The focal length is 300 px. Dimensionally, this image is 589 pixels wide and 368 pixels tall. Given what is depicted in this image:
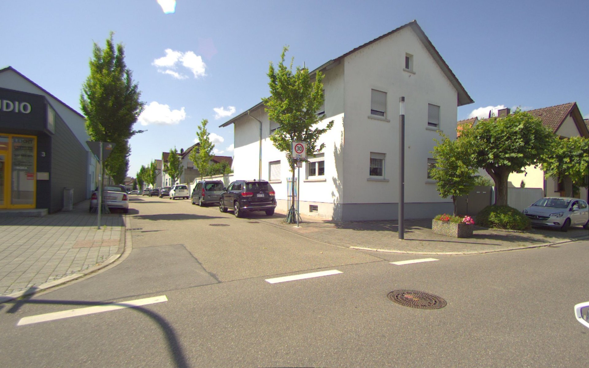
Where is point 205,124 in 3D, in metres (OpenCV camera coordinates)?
(-8.25, -5.39, 27.32)

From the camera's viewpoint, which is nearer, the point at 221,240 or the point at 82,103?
the point at 221,240

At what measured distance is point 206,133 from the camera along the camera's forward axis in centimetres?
2679

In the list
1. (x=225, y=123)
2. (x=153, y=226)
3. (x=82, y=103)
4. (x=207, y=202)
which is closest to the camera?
(x=153, y=226)

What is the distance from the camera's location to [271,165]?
1926 centimetres

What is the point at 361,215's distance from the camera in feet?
45.3

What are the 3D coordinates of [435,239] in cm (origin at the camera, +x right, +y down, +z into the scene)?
(469, 171, 1019)

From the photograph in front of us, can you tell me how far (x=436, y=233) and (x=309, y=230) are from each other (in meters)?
4.71

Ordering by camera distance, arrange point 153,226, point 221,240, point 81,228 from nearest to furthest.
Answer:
point 221,240 → point 81,228 → point 153,226

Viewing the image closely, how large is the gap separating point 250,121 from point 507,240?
55.5 feet

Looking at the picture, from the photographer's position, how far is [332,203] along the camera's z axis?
45.0ft

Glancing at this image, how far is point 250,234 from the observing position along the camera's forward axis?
949cm

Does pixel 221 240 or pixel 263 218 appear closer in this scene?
pixel 221 240

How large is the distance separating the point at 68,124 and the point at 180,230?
2541 cm

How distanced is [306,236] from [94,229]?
6929 millimetres

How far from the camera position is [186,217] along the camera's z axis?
539 inches

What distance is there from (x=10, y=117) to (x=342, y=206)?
1273cm

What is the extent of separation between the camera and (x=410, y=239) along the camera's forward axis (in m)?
9.85

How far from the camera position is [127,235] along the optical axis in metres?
9.24

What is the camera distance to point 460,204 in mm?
17964

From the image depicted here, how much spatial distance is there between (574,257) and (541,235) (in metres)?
4.71

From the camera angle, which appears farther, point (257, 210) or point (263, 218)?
point (257, 210)

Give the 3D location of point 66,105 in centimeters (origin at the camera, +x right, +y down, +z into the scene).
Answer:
(-2077, -704, 2718)
